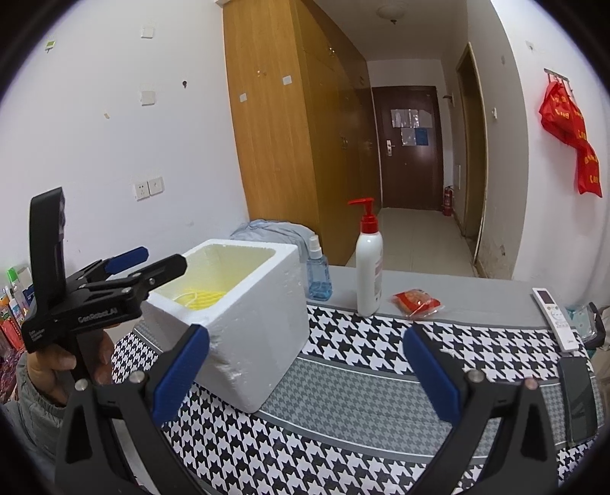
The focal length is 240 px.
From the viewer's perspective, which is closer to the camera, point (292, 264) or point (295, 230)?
point (292, 264)

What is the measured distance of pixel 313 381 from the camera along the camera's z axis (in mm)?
291

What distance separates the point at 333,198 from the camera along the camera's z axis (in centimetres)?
171.1

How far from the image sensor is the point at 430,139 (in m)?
2.88

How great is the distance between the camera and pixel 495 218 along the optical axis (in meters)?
1.29

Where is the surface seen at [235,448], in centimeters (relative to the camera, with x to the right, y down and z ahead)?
(-8.3, 22.5, 20.0)

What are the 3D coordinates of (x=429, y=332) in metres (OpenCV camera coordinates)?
(0.201, 0.120, 0.330)

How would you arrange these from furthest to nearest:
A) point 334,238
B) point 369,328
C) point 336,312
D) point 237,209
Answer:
1. point 334,238
2. point 237,209
3. point 336,312
4. point 369,328

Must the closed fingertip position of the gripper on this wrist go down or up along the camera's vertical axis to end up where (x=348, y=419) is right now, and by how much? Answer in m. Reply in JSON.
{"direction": "down", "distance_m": 0.155}

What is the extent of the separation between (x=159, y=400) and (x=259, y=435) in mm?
229

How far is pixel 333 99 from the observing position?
1578 mm

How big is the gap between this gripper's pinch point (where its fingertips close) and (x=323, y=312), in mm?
305

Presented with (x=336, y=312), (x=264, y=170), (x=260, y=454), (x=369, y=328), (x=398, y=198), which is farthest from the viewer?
(x=398, y=198)

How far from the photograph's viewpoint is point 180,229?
48.32 inches

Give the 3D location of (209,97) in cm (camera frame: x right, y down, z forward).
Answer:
(-64.9, -109.3, 119.7)

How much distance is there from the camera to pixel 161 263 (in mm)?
158

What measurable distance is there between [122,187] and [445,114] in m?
3.94

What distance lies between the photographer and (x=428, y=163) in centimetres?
306.6

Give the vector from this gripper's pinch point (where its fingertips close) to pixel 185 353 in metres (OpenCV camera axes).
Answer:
(-0.051, 0.003, -0.046)

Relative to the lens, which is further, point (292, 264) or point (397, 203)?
point (397, 203)

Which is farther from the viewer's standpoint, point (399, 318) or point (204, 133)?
point (204, 133)

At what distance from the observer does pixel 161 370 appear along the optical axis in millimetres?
69

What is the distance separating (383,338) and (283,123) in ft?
4.62

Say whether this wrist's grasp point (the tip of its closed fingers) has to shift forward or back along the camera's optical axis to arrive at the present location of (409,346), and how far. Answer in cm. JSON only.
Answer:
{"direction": "back", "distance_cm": 2.9}

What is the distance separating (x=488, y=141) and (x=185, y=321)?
2.13 meters

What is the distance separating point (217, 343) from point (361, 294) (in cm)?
25.6

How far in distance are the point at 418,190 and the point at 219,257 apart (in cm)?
372.4
